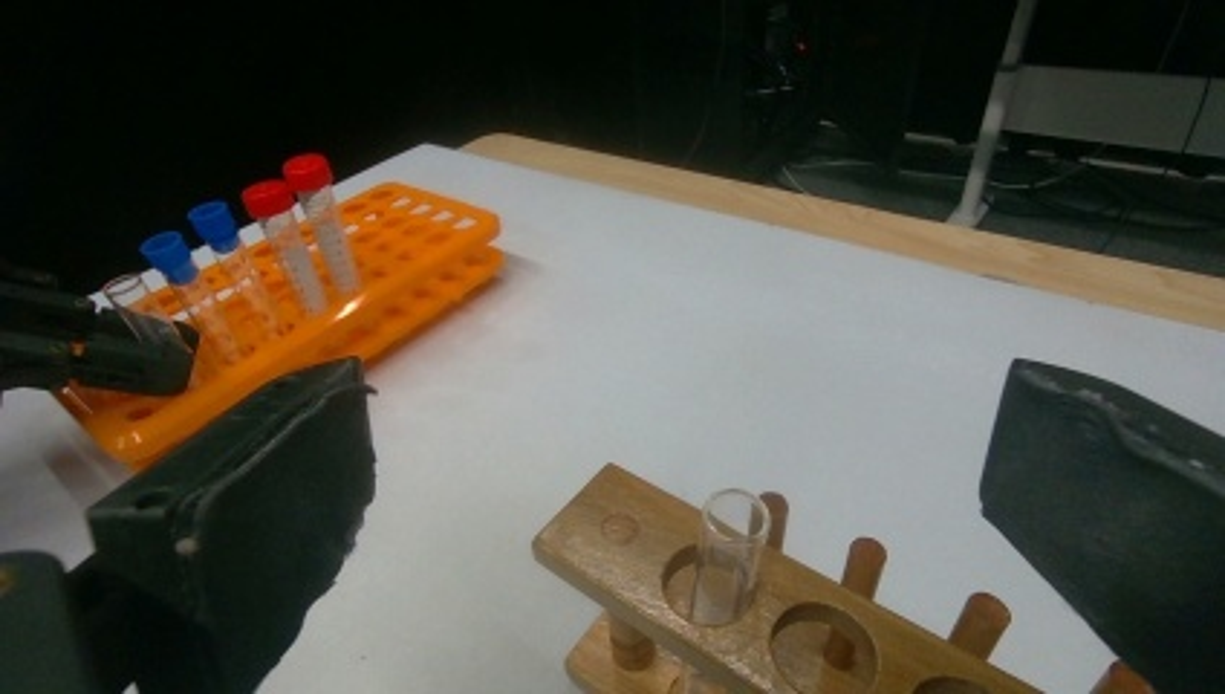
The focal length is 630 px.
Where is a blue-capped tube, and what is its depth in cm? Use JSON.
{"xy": [163, 250], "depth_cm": 26.8}
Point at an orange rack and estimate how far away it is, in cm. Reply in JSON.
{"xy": [423, 235], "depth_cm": 40.1}
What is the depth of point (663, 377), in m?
0.345
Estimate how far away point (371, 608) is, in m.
0.251
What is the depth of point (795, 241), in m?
0.444
